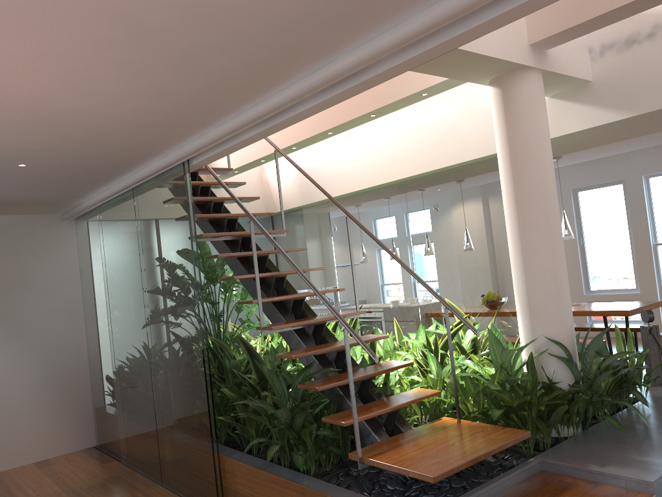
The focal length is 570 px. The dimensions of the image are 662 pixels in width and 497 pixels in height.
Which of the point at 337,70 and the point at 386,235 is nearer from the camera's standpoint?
the point at 337,70

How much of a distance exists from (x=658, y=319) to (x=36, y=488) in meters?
7.94

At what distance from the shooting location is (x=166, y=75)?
2329mm

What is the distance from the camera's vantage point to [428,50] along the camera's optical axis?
7.10ft

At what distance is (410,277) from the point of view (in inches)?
220

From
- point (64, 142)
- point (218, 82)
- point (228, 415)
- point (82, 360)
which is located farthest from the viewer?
point (82, 360)

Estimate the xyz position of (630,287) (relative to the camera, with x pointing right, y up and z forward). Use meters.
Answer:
(4.46, -0.58, 8.53)

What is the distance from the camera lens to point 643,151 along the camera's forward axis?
8.19 metres

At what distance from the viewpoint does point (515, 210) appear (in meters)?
3.54

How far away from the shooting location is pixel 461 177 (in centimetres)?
504

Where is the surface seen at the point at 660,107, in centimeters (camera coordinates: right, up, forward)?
(208, 89, 363)

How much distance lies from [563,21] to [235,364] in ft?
10.9

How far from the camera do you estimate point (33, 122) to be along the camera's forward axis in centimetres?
275

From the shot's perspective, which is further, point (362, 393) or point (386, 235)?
point (386, 235)

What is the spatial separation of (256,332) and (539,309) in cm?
431

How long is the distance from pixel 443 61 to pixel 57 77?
2.00 meters

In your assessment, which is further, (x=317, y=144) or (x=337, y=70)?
(x=317, y=144)

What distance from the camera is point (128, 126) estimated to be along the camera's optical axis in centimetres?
299

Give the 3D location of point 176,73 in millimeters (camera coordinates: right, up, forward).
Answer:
(-624, 708, 2321)

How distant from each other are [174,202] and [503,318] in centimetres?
282

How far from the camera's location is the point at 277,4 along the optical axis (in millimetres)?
1826

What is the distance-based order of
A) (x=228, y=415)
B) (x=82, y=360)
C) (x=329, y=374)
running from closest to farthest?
(x=329, y=374) → (x=228, y=415) → (x=82, y=360)

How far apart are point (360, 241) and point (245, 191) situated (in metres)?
1.81
